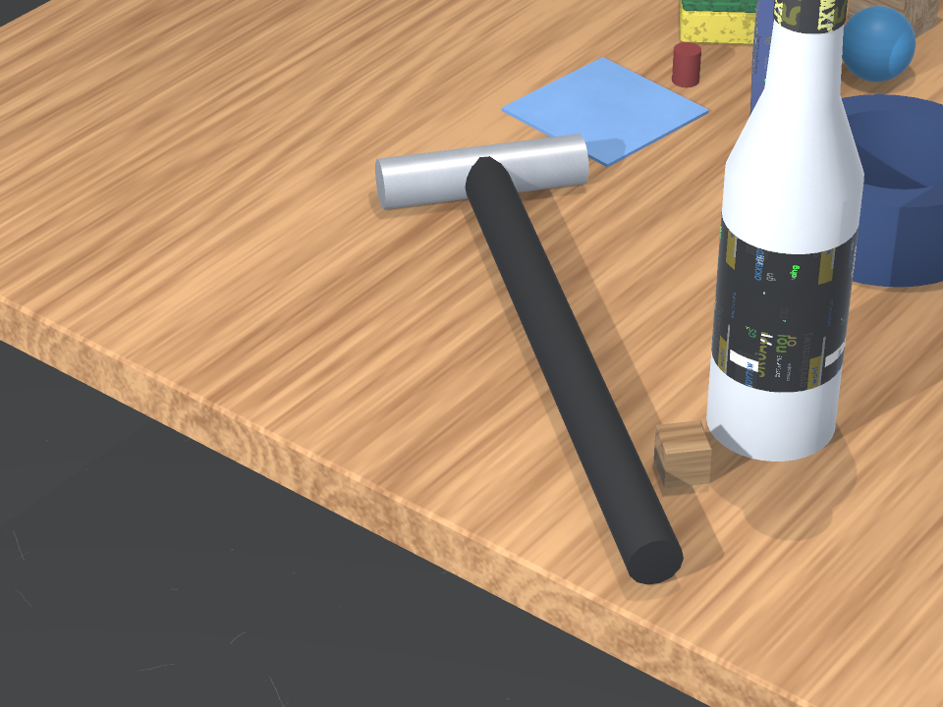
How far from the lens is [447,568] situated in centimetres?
108.2

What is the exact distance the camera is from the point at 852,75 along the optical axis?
1381mm

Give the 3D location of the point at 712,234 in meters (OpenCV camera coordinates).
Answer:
(0.125, -0.062, 1.251)

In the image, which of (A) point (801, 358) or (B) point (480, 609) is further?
(B) point (480, 609)

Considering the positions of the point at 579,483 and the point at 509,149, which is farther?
the point at 509,149

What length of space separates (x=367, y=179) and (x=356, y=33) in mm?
159

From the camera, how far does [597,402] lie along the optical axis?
43.13 inches

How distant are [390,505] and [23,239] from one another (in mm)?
284

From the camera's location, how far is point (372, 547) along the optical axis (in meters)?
2.147

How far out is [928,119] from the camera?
1.252m

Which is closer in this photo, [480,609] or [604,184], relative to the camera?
[604,184]

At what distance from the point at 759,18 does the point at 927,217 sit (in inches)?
6.38

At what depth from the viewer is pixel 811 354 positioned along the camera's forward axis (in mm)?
1067

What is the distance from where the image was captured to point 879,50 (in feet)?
4.417

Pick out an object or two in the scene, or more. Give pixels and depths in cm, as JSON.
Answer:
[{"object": "ball", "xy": [877, 43], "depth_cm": 134.6}, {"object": "hammer", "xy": [548, 320], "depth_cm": 114.7}]

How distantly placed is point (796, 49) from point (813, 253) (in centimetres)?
9.3

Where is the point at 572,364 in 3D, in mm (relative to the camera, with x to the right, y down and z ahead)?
(47, 5, 1118)

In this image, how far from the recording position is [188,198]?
4.190ft
